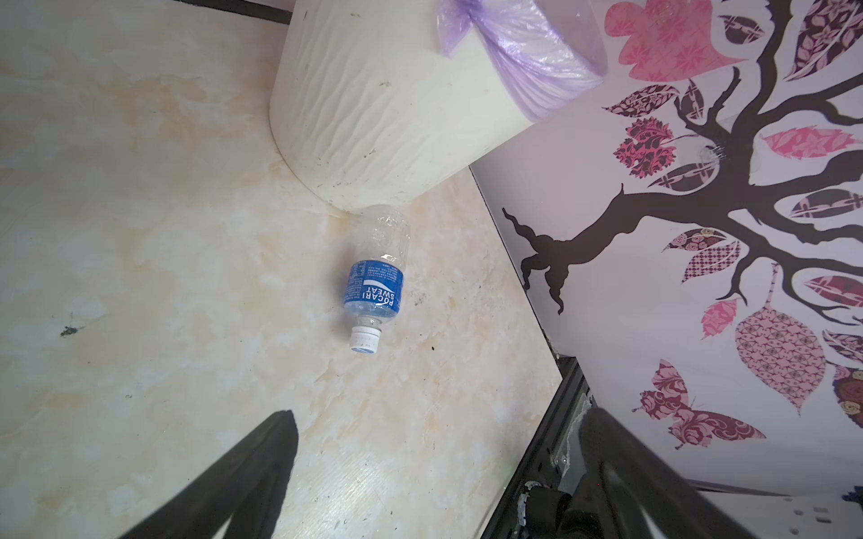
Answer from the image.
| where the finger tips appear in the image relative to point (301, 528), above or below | above |
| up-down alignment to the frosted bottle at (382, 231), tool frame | down: 2 inches |
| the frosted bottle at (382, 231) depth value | 14 inches |
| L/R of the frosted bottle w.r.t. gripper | left |
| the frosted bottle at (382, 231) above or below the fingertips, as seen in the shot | above |
